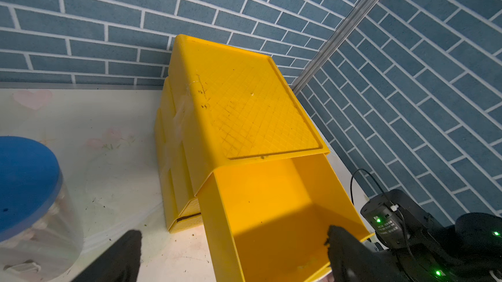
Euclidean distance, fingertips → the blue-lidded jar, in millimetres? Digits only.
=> 140
